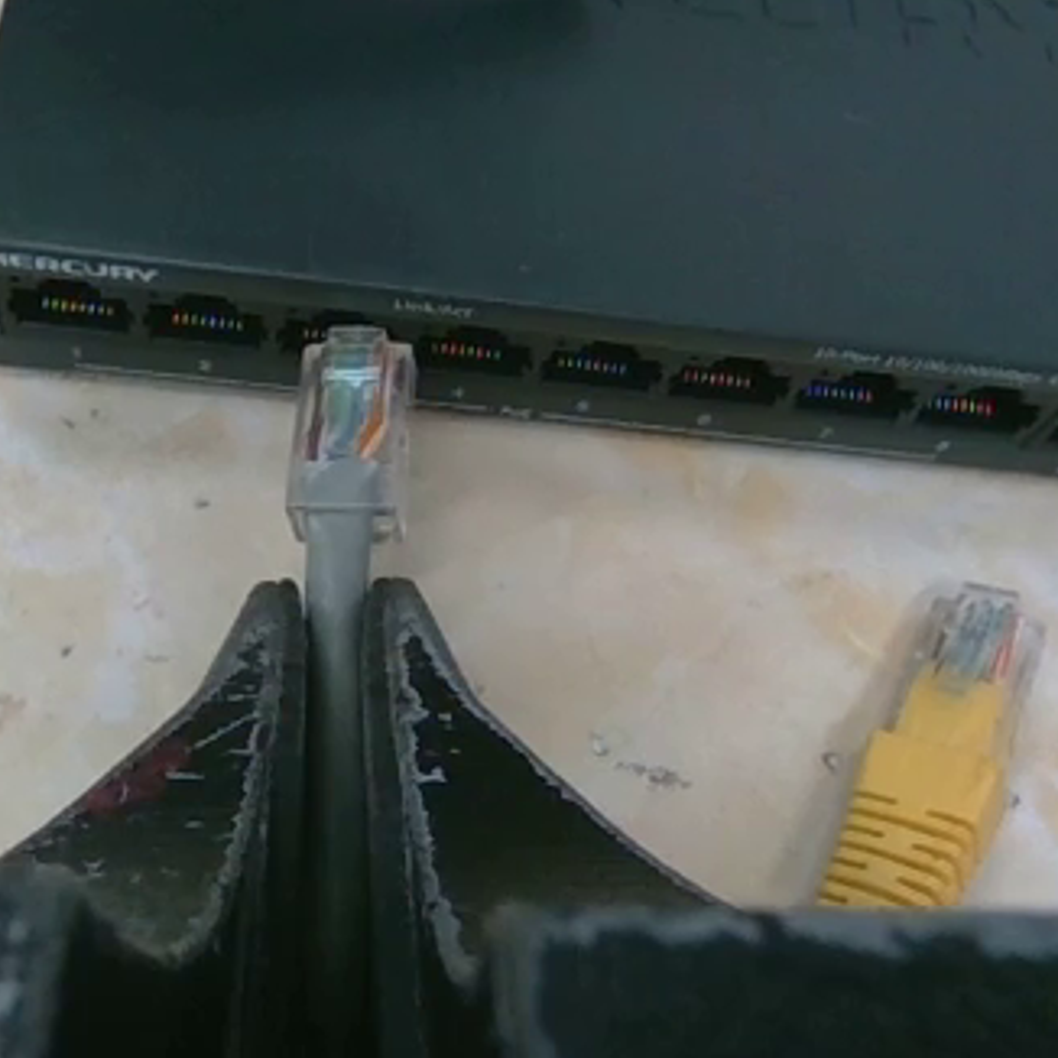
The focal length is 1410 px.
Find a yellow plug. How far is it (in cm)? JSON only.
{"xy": [926, 809], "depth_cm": 13.9}
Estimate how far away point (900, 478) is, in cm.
17.0
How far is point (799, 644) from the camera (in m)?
0.159
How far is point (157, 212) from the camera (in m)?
0.143
